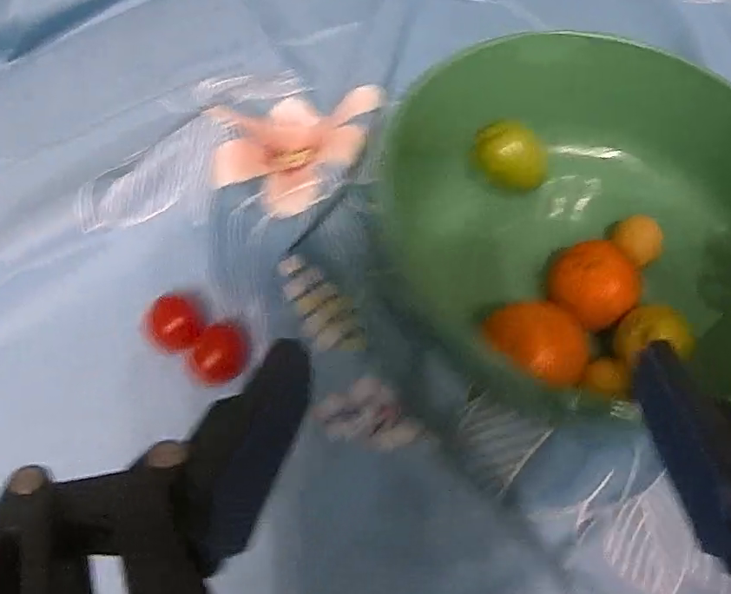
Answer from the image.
closest to cam between the spot at pixel column 382, row 458 and the spot at pixel column 489, row 140?
Answer: The spot at pixel column 382, row 458.
Work out how far the spot at pixel column 317, row 576 is from the camera's viewpoint.
Answer: About 19.2cm.
Give me the depth of the spot at pixel column 184, row 24.
Answer: About 38.0cm.
What distance is the spot at pixel column 512, row 268 from the camera at?
Answer: About 25.4cm.
How far is the spot at pixel column 489, row 140 from the spot at pixel column 184, row 24?
Answer: About 28.6cm.
